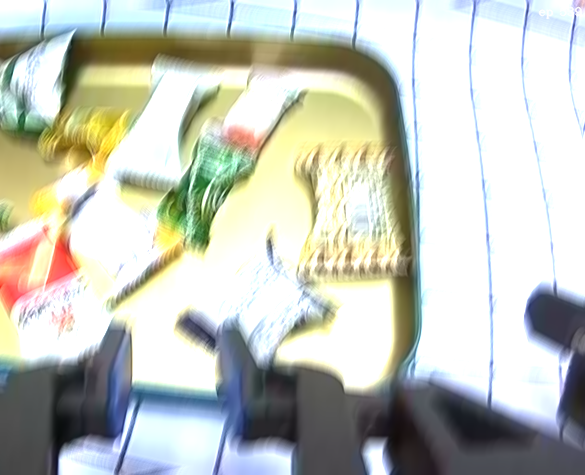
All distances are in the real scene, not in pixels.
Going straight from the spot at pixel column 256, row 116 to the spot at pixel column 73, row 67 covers 0.127 m.
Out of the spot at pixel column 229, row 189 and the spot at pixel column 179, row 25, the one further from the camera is the spot at pixel column 179, row 25.
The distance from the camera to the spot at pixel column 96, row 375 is 0.102 m.
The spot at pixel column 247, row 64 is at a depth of 0.337 m.
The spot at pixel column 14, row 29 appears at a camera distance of 0.326 m.
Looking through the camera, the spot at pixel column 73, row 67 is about 0.333 m away.
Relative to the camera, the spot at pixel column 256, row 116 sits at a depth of 0.310 m.
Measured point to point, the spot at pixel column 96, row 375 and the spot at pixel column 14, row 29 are 0.313 m apart.
